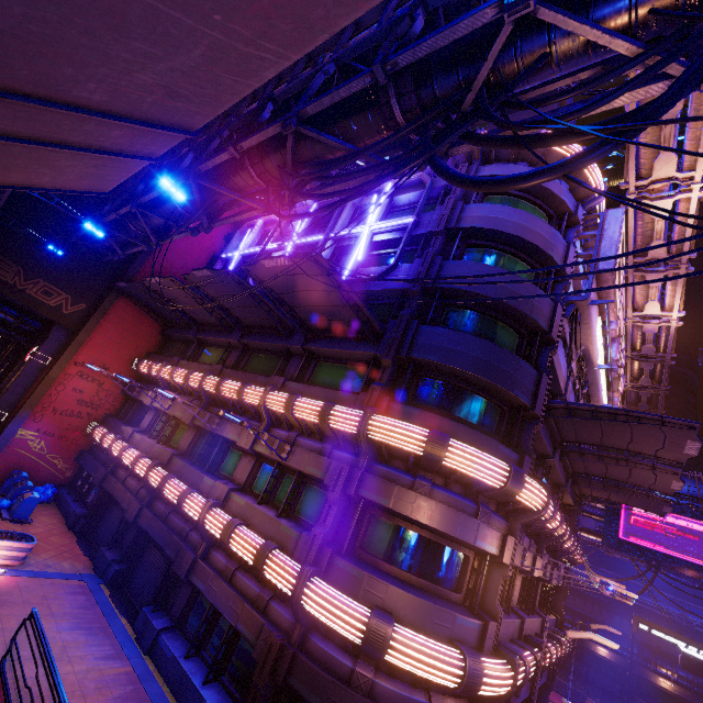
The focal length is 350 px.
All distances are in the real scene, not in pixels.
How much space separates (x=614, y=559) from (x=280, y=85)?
2991 inches

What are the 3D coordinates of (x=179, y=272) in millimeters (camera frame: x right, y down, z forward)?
(-12632, -5771, 25828)

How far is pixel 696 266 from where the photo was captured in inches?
2547

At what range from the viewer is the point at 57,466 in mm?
21250

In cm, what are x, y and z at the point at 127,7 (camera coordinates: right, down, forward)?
(-183, -282, 288)

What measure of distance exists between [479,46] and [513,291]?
8047 millimetres

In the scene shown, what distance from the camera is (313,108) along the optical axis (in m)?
7.80

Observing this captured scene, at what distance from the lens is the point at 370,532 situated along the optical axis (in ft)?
34.3

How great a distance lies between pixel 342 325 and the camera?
1388cm

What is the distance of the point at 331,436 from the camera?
1230cm

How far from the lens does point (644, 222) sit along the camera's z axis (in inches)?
693

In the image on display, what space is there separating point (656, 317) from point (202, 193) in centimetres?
2775

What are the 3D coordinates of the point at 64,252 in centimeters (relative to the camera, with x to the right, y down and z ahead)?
(-1831, -634, 2241)

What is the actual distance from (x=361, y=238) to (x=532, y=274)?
756 cm

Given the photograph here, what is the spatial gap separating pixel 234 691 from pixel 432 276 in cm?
1435

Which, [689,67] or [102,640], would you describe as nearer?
[689,67]

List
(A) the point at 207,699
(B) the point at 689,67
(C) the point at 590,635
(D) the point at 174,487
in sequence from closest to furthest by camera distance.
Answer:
1. (B) the point at 689,67
2. (A) the point at 207,699
3. (C) the point at 590,635
4. (D) the point at 174,487

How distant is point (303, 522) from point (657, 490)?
1688 cm

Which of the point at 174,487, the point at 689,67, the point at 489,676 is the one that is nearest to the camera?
the point at 689,67

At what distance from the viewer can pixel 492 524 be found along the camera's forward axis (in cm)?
1034

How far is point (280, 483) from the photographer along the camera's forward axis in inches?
513

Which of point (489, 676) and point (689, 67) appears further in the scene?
point (489, 676)

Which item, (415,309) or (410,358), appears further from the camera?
(415,309)
